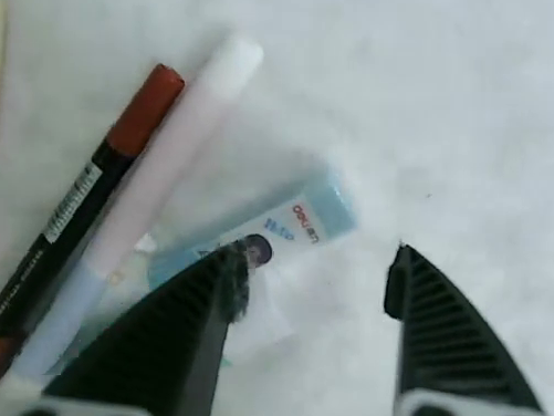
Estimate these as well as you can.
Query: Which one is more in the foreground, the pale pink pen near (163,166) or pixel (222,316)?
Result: Pixel (222,316).
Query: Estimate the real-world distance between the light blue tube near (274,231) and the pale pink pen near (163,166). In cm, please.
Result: 4.1 cm.
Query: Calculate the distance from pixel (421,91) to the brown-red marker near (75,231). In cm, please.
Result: 11.6 cm.
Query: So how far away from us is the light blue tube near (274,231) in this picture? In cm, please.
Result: 15.9 cm.
